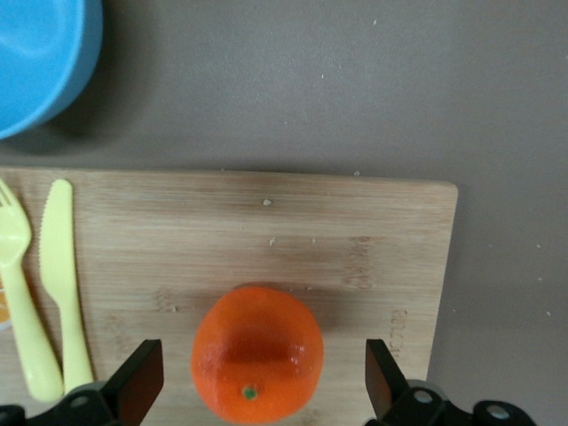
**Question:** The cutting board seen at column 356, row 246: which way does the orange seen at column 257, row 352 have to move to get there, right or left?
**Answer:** Right

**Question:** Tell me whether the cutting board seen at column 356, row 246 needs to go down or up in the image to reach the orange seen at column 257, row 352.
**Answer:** Down

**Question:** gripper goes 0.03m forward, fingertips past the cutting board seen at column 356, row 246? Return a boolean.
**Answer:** False

